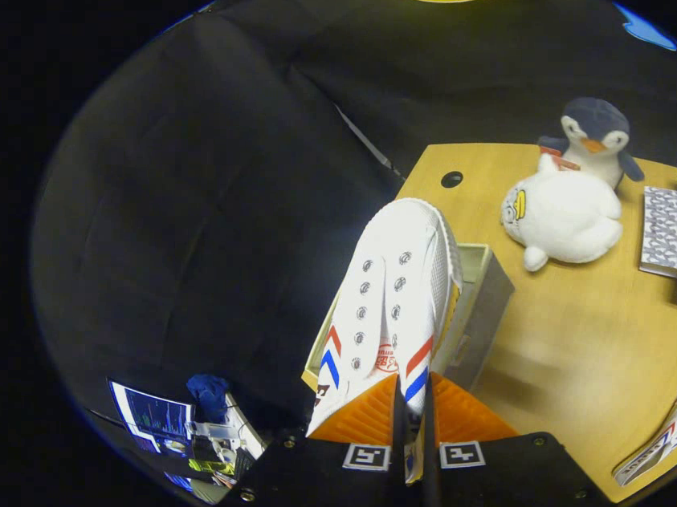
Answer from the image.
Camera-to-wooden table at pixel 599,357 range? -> Approx. 19.5 centimetres
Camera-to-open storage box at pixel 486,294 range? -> Approx. 24.8 centimetres
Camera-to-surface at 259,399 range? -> Approx. 104.2 centimetres
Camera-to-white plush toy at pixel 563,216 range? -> Approx. 24.4 centimetres
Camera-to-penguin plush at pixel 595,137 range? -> Approx. 17.7 centimetres
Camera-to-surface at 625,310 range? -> Approx. 19.0 centimetres
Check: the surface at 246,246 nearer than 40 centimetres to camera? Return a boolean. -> False
